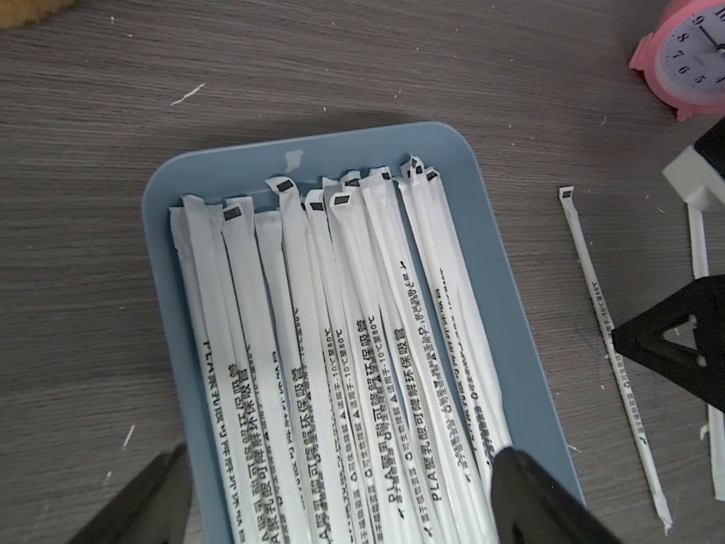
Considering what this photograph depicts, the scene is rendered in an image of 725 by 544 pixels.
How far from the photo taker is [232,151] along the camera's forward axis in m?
0.187

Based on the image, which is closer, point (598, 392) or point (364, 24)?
point (364, 24)

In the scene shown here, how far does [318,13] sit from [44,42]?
16.8 cm

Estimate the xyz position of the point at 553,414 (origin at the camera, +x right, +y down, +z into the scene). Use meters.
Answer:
(0.107, 0.075, 0.237)

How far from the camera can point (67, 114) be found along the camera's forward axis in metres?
0.194

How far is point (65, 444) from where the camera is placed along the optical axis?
0.173m

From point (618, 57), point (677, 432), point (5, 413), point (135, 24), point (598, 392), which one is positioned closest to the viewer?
point (5, 413)

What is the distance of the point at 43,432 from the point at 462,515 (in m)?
0.220

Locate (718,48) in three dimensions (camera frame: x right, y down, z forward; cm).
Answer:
(31.1, -18.5, 36.7)

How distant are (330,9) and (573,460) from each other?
33.8 cm

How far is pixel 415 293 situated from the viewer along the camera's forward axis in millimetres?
247

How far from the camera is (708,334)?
22.7 centimetres

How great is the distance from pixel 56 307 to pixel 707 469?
0.463 m

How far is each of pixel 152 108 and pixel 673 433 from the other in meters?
0.429

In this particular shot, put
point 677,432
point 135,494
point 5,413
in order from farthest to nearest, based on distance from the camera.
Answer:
point 677,432
point 5,413
point 135,494

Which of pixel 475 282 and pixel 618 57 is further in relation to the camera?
pixel 618 57

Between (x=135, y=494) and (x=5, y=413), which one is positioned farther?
(x=5, y=413)

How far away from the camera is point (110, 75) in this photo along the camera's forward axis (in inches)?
8.11

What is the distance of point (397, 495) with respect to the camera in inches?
8.63

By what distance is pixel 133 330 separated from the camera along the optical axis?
0.192 meters

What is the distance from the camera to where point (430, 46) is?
0.304 metres

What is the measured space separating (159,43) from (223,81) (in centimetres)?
4.1

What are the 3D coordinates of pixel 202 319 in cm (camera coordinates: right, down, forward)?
(-8.2, 2.2, 19.7)
